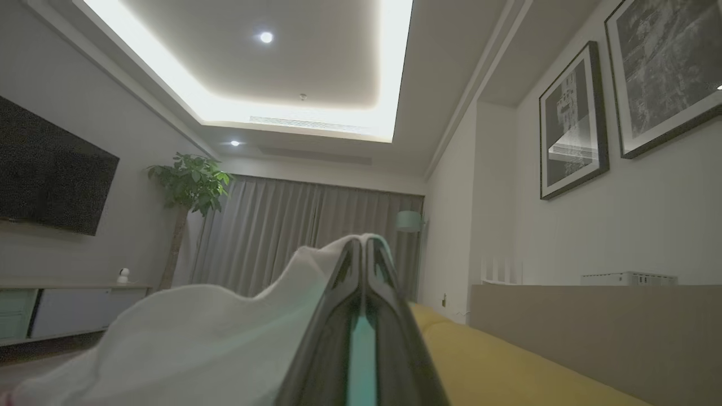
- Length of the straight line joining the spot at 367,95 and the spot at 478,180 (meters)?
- 1.27 metres
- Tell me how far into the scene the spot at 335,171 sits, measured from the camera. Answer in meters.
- 3.67 metres
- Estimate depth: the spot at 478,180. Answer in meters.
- 1.72 metres
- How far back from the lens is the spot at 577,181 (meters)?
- 1.12 metres
